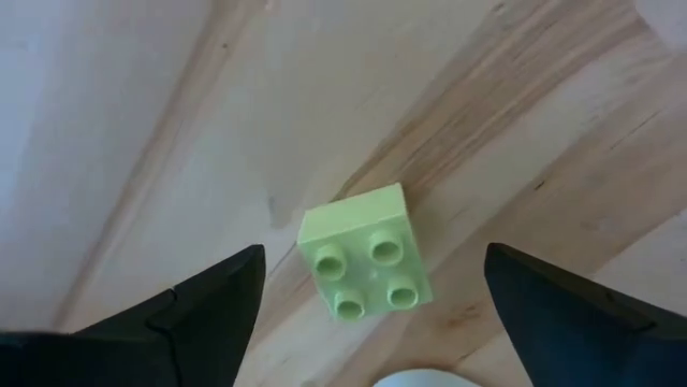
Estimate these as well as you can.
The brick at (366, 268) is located 1.3 cm from the end effector's fingertips.
